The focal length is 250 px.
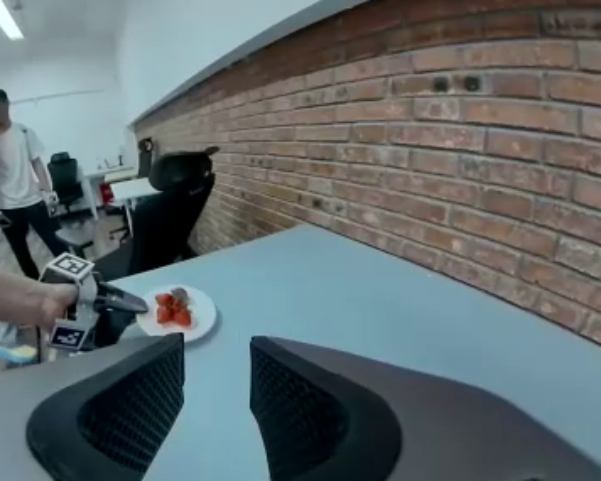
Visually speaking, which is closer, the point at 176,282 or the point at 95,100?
the point at 176,282

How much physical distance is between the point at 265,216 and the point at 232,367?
0.837 meters

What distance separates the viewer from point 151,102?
1720mm

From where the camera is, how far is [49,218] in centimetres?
131.0

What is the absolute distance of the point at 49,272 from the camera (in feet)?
0.912

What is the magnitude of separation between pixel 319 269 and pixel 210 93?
46.75 inches

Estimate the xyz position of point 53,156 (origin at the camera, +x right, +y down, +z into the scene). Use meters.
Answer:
(-3.637, -1.239, 2.505)

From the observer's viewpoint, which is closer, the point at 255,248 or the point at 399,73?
the point at 399,73

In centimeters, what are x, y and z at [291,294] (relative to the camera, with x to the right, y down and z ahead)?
(-1.8, 11.9, 57.2)

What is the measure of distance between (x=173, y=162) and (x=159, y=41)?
51.20 inches

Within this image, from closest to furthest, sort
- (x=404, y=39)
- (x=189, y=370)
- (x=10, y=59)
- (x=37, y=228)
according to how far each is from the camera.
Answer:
(x=189, y=370) → (x=404, y=39) → (x=37, y=228) → (x=10, y=59)

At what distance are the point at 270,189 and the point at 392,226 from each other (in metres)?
0.545

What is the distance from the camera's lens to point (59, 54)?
2111 millimetres

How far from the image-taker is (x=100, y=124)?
2975 millimetres

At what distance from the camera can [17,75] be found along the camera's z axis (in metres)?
1.753

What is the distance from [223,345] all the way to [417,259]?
528 millimetres

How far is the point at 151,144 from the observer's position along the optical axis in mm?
2349

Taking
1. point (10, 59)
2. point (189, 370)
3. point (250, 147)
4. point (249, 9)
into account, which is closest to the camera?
point (189, 370)

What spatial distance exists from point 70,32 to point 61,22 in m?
0.379

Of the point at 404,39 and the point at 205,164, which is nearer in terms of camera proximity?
the point at 404,39

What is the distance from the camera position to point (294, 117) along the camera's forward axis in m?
0.862

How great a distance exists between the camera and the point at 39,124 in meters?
2.272

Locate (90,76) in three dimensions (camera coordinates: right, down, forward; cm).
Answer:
(-314.1, -261.2, 258.5)
